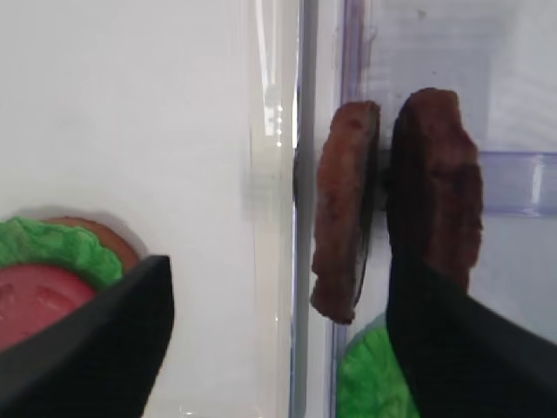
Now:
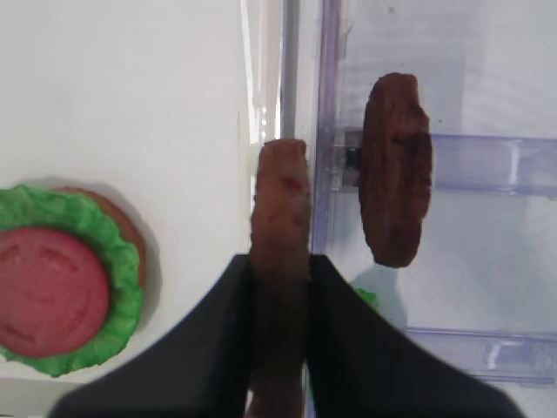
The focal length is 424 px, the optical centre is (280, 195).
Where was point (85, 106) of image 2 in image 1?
[83, 129]
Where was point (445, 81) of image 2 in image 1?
[485, 90]
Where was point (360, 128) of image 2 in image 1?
[388, 146]
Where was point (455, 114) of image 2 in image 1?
[497, 127]
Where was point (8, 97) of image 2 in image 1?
[0, 122]
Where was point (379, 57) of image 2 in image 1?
[407, 66]
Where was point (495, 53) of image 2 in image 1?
[543, 57]
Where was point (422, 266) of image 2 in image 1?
hidden
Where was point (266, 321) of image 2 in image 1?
moved
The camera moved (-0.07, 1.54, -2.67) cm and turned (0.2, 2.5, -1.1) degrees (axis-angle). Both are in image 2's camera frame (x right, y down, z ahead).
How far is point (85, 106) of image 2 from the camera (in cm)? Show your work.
In image 1: (83, 129)
Lens distortion: small
With the camera's turn undone = (83, 129) rotated by (-0.2, -2.5, 1.1) degrees = (61, 125)
Shift in x = 61 - 85 = -24 px
Pixels from centre = 61 - 280 = -219 px
Depth = (focal length * move right - pixels from centre * move ahead) / shift = (424 * (-0.07) - (-219) * (-2.67)) / (-24) = (-29.68 - 584.73) / (-24) = -614.41 / (-24) = 25.6 cm
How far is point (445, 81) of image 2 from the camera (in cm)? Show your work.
In image 1: (485, 90)
Lens distortion: small
With the camera's turn undone = (485, 90) rotated by (-0.2, -2.5, 1.1) degrees = (464, 97)
Shift in x = 464 - 445 = 19 px
Pixels from centre = 464 - 280 = 184 px
Depth = (focal length * move right - pixels from centre * move ahead) / shift = (424 * (-0.07) - 184 * (-2.67)) / 19 = (-29.68 - (-491.28)) / 19 = 461.6 / 19 = 24.3 cm
